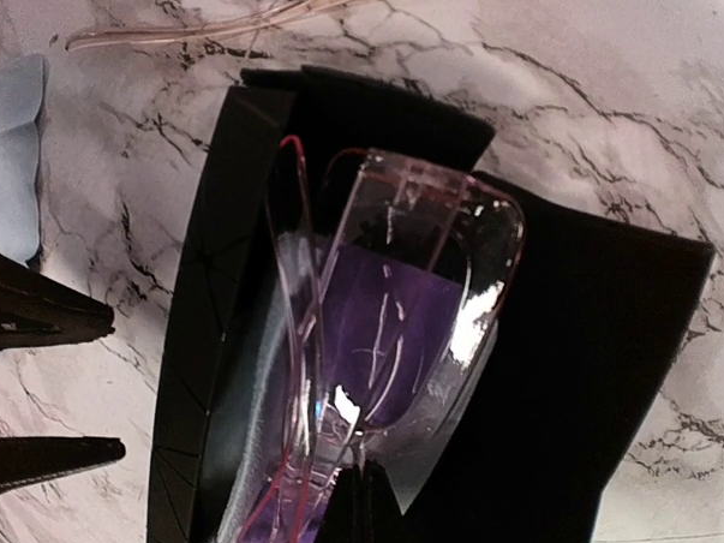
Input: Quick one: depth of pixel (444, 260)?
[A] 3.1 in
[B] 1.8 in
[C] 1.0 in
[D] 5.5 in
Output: [A] 3.1 in
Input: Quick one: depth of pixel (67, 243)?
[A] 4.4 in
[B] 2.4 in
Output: [A] 4.4 in
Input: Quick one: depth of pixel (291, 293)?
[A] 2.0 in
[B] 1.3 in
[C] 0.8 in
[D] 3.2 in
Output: [D] 3.2 in
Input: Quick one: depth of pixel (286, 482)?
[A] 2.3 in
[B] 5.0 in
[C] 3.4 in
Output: [C] 3.4 in
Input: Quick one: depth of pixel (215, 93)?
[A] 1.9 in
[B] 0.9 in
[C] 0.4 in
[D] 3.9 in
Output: [D] 3.9 in
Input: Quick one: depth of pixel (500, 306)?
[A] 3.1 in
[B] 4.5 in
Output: [A] 3.1 in
